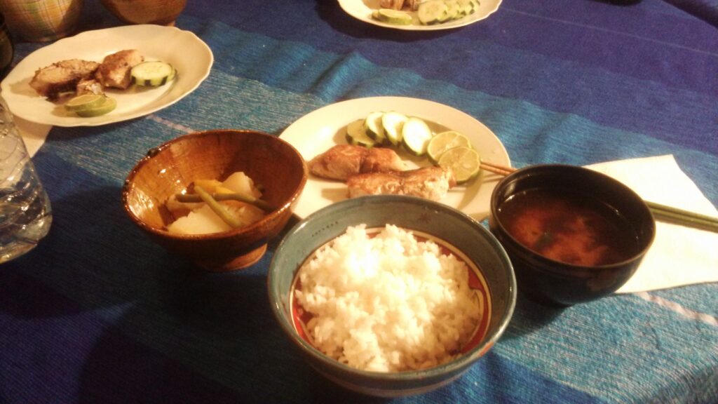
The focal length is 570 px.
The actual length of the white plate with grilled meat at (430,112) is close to 21 centimeters.
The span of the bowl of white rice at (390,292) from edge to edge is 15 centimeters.
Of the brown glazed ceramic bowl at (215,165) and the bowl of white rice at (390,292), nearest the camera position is the bowl of white rice.
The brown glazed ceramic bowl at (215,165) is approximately 13 centimeters in width.
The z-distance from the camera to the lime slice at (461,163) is 47 centimeters.
